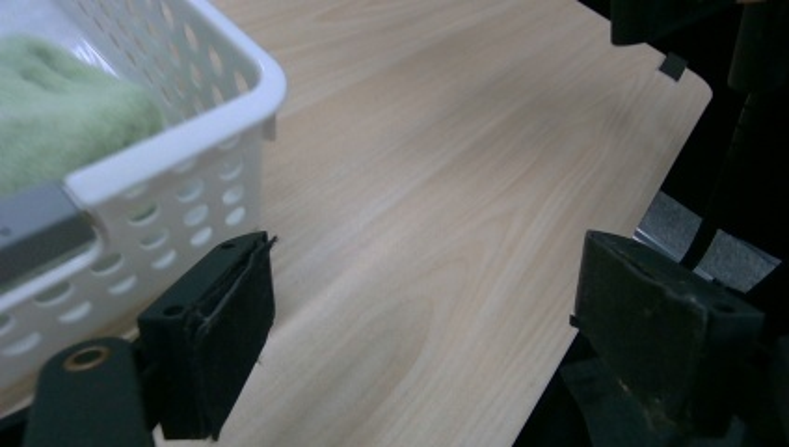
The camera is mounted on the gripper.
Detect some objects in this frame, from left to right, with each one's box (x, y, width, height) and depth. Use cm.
green towel: [0, 35, 164, 162]; 13.4 cm
white plastic basket: [0, 0, 287, 393]; 12.1 cm

